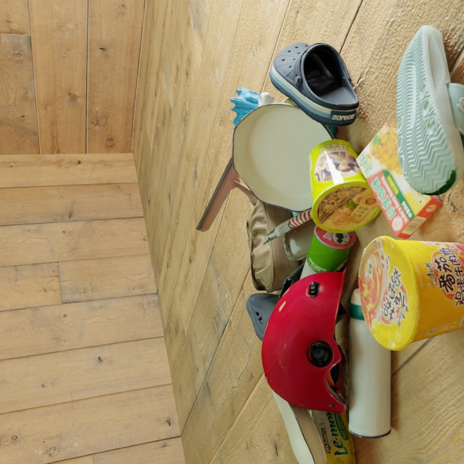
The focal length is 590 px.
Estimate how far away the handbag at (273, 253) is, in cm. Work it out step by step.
Edge pixels: (260, 200), (269, 292)
Actual span across the view ≈ 19.6 cm
Span in the image = sqrt((269 - 260)^2 + (292 - 200)^2) = 92 px
Distance = focal length * actual span / span in the image = 590 * 19.6 / 92 = 125.7 cm
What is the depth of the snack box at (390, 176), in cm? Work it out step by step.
Edge pixels: (370, 141), (422, 224)
Actual span across the view ≈ 13.7 cm
Span in the image = sqrt((422 - 370)^2 + (224 - 141)^2) = 98 px
Distance = focal length * actual span / span in the image = 590 * 13.7 / 98 = 82.5 cm
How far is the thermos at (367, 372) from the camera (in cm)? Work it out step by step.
Edge pixels: (357, 288), (357, 436)
Actual span across the view ≈ 23.1 cm
Span in the image = 436 - 288 = 148 px
Distance = focal length * actual span / span in the image = 590 * 23.1 / 148 = 92.1 cm
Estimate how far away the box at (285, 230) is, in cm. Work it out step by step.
Edge pixels: (261, 240), (312, 239)
Actual span across the view ≈ 9.3 cm
Span in the image = sqrt((312 - 261)^2 + (240 - 239)^2) = 51 px
Distance = focal length * actual span / span in the image = 590 * 9.3 / 51 = 107.6 cm
